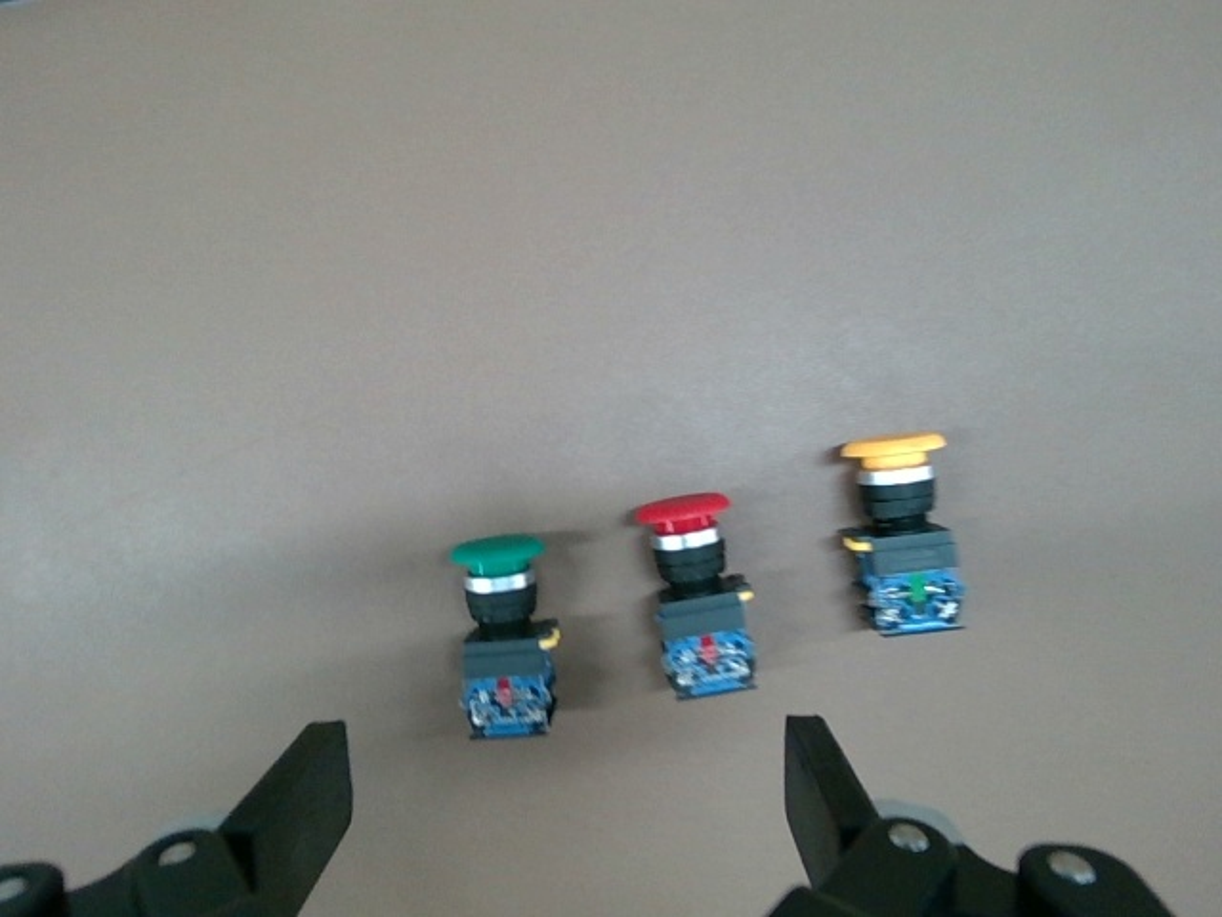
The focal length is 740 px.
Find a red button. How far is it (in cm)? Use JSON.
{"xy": [684, 514], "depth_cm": 28.5}
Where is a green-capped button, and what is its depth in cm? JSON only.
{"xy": [503, 554], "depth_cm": 28.9}
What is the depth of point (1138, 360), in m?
0.307
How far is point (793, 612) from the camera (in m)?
0.315
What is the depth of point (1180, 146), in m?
0.307
